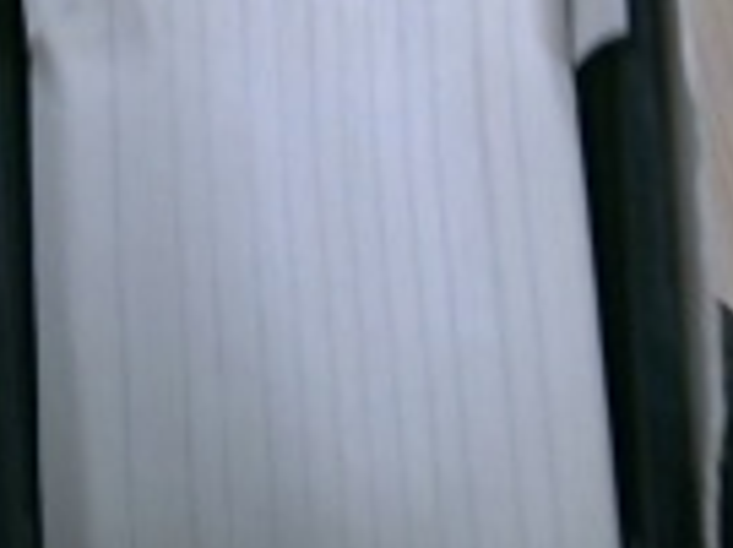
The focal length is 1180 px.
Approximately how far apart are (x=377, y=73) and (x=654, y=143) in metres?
0.02

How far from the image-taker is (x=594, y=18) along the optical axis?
8.7 cm

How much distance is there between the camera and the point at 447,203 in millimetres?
85

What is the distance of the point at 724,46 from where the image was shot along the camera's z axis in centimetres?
30.0

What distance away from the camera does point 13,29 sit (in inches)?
3.25

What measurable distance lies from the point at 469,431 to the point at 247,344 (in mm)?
16

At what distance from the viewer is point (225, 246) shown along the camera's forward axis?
0.08m

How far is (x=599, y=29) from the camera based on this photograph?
0.285ft

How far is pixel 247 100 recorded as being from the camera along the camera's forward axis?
8.4 centimetres

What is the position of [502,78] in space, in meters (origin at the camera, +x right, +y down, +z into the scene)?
(0.009, -0.014, 0.086)

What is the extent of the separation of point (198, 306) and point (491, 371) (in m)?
0.02

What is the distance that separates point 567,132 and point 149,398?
35mm

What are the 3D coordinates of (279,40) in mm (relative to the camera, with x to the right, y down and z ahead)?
(-6, -17, 84)

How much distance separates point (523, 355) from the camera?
8.4cm

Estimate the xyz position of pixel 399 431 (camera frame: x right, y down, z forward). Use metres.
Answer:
(0.002, 0.011, 0.082)

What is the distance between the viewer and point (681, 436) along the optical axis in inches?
3.41

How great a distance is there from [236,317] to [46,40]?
24mm
